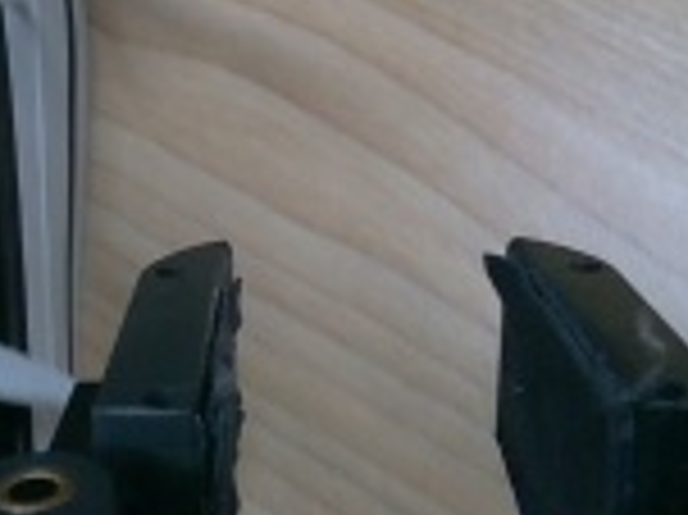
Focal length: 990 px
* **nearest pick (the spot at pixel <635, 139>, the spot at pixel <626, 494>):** The spot at pixel <626, 494>
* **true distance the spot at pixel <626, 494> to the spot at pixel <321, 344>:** 10 cm
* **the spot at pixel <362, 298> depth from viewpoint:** 17 cm
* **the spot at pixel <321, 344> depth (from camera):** 17 cm
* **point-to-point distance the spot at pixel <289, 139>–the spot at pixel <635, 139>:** 6 cm
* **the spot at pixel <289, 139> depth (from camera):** 18 cm
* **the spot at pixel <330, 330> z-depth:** 17 cm
